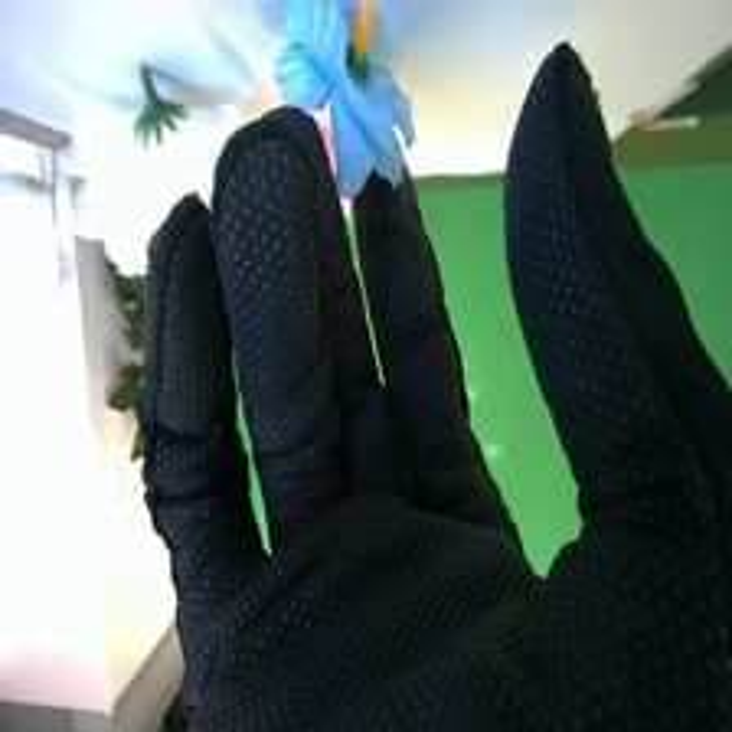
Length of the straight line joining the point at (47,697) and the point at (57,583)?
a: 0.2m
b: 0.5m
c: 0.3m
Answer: b
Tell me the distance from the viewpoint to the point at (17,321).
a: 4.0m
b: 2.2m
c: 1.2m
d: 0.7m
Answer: b
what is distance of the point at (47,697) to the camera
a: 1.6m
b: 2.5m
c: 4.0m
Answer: b
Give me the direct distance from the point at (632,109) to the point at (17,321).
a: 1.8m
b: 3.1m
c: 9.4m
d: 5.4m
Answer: b
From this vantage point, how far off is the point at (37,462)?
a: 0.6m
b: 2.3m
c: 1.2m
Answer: b
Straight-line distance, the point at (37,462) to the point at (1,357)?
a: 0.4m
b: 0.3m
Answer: a
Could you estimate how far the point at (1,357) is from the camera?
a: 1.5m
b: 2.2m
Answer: b
